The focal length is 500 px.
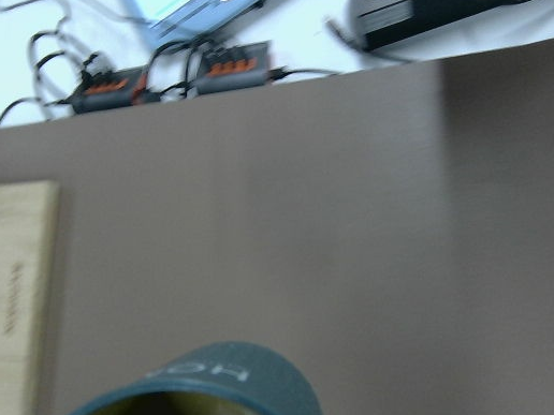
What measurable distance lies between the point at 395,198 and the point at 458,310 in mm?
102

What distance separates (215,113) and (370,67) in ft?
0.522

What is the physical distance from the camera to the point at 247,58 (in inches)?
19.81

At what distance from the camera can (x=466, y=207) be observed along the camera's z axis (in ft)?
1.294

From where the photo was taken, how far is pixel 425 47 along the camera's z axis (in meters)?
0.472

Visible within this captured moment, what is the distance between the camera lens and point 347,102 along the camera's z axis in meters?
0.448

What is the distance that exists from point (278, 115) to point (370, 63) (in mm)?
108

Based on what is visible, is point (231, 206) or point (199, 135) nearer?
point (231, 206)

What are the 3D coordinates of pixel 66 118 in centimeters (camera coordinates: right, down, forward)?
(-22.5, -9.5, 53.5)

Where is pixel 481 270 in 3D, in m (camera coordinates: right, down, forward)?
(0.158, 0.049, 0.379)

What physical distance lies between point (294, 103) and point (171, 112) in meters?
0.128

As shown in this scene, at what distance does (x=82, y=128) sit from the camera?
1.729ft

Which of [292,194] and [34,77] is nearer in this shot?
[292,194]

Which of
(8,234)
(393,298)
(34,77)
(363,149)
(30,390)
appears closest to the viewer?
(393,298)

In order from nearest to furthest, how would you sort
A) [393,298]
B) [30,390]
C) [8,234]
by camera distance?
1. [393,298]
2. [30,390]
3. [8,234]

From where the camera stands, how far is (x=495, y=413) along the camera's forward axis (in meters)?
0.352

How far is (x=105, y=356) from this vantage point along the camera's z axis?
1.482 ft

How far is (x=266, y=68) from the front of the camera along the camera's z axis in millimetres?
491

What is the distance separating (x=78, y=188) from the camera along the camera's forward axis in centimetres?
50.9

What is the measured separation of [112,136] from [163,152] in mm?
65

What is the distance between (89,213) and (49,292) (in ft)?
0.276

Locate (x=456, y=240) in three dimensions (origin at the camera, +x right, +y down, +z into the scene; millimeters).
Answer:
(143, 26, 390)

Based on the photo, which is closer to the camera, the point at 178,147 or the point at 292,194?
the point at 292,194
